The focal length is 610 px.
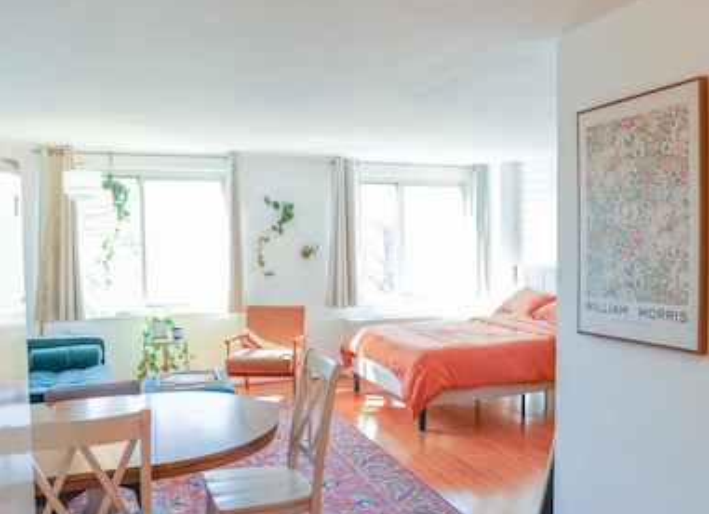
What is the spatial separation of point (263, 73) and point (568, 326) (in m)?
1.98

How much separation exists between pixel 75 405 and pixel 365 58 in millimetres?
2110

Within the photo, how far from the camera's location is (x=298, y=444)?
2839mm

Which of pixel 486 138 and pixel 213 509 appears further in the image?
pixel 486 138

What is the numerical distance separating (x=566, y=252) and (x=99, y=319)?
483 cm

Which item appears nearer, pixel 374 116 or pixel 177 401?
pixel 177 401

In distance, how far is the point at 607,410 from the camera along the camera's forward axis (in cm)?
235

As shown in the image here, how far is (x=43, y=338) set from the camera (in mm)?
5589

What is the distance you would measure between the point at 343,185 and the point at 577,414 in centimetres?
449

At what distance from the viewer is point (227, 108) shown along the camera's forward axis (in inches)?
162

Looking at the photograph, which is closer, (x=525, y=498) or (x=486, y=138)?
(x=525, y=498)

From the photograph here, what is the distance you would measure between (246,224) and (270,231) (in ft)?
0.87

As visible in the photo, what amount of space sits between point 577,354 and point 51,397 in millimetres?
2469

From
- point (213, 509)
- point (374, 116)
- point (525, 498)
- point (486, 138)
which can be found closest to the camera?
point (213, 509)

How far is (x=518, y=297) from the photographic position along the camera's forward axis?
6.41 m

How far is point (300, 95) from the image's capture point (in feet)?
12.2

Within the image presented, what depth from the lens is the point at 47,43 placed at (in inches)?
107

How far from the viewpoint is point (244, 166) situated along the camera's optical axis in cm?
644

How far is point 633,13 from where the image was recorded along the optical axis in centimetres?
220

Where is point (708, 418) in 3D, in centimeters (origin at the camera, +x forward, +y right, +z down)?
(191, 116, 53)

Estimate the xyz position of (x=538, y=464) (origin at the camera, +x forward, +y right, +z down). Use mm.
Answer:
(3968, 1240, 1393)

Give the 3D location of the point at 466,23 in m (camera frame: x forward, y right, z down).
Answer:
(2.41, 0.45, -0.92)

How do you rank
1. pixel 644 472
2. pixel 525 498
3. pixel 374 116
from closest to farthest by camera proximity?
1. pixel 644 472
2. pixel 525 498
3. pixel 374 116
